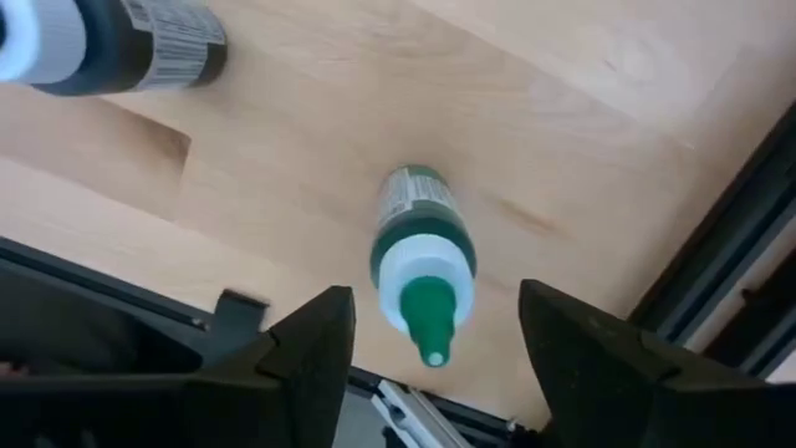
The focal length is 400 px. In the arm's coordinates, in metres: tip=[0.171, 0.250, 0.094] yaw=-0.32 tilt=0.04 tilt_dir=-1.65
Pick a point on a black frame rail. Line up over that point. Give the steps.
Black frame rail: pixel (734, 249)
Going straight down, the gripper lands at: (438, 294)
Offset right in the image ~ 0.150 m
Offset up in the image ~ -0.024 m, ignoring height (the point only appears above the landing spot because of the viewpoint)
Image right, in the arm's axes = (cos(yaw), sin(yaw)) = (cos(-0.32), sin(-0.32)) = (0.949, -0.315)
Image up, in the arm's axes = (-sin(yaw), cos(yaw)) = (0.315, 0.949)
Move = offset right * image right + offset up * image up = 0.150 * (0.949, -0.315) + (-0.024) * (0.315, 0.949) = (0.135, -0.070) m
New position = tip + move = (0.171, 0.250) + (0.135, -0.070) = (0.306, 0.180) m
Length of the move = sqrt(0.135**2 + (-0.070)**2) = 0.152 m
Already lined up (within 0.02 m)? 0.152 >= 0.02, so no
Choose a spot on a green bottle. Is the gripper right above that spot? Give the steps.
Green bottle: pixel (423, 249)
Going straight down, the gripper lands at: (438, 294)
Offset right in the image ~ -0.004 m
Offset up in the image ~ 0.011 m
Image right, in the arm's axes = (cos(yaw), sin(yaw)) = (cos(-0.32), sin(-0.32)) = (0.949, -0.315)
Image up, in the arm's axes = (-sin(yaw), cos(yaw)) = (0.315, 0.949)
Move = offset right * image right + offset up * image up = -0.004 * (0.949, -0.315) + 0.011 * (0.315, 0.949) = (0.000, 0.012) m
New position = tip + move = (0.171, 0.250) + (0.000, 0.012) = (0.171, 0.262) m
Length of the move = sqrt(0.000**2 + 0.012**2) = 0.012 m
Lined up (within 0.02 m)? 0.012 < 0.02, so yes
